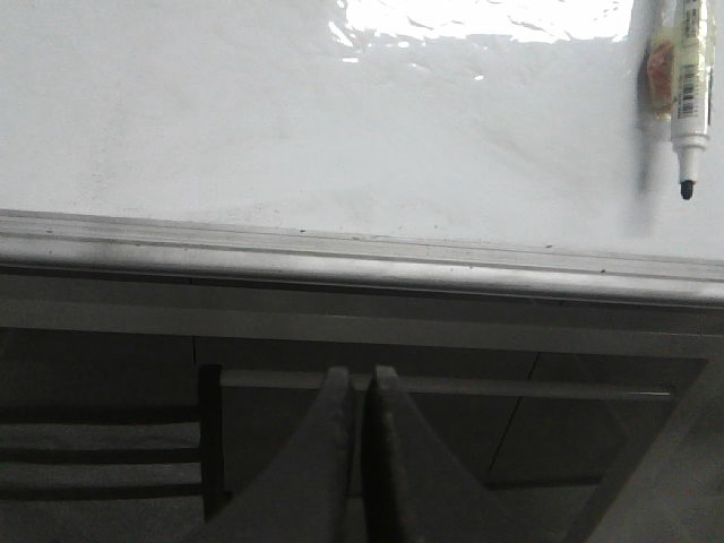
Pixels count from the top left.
hmm, the marker at column 690, row 79... left of my hand or right? The marker at column 690, row 79? right.
Does the TCP fall short of the marker at column 690, row 79 after 7 centimeters along its heading? yes
